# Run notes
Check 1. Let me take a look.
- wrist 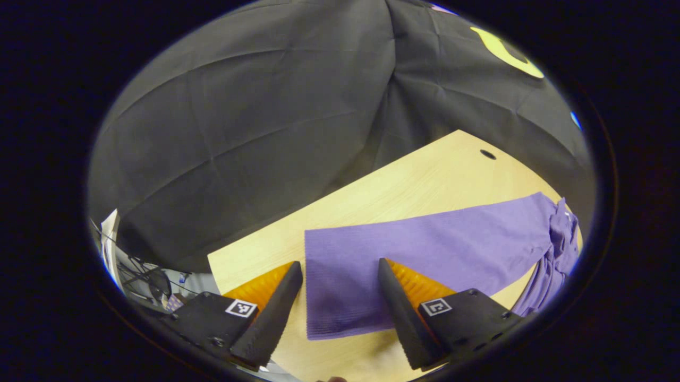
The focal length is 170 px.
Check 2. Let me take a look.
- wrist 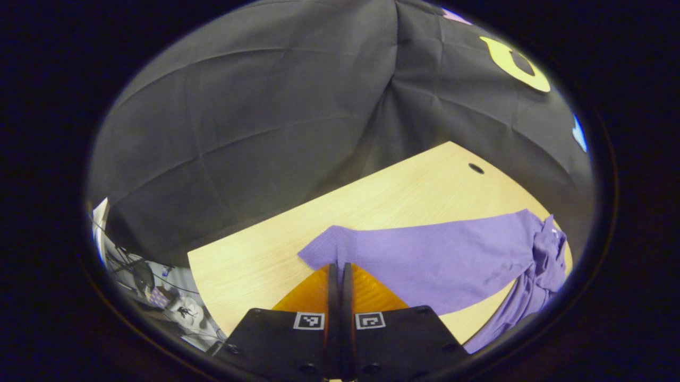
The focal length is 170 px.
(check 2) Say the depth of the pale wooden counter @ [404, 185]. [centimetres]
The pale wooden counter @ [404, 185] has a depth from the camera of 27.7 cm.
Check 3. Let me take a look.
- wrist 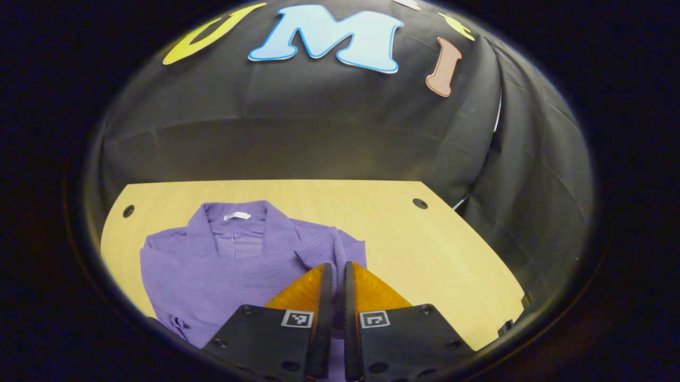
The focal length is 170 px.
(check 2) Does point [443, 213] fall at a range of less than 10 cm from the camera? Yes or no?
No
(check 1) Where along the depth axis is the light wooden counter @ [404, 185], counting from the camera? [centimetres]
The z-distance from the camera to the light wooden counter @ [404, 185] is 23.9 cm.
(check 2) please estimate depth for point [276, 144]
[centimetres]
Point [276, 144] has a depth from the camera of 63.3 cm.
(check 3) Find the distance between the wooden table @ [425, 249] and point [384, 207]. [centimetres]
The direct distance between the wooden table @ [425, 249] and point [384, 207] works out to 17.3 cm.
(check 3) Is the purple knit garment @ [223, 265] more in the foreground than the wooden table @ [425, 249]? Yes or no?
Yes
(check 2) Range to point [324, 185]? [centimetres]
The camera is separated from point [324, 185] by 95.2 cm.
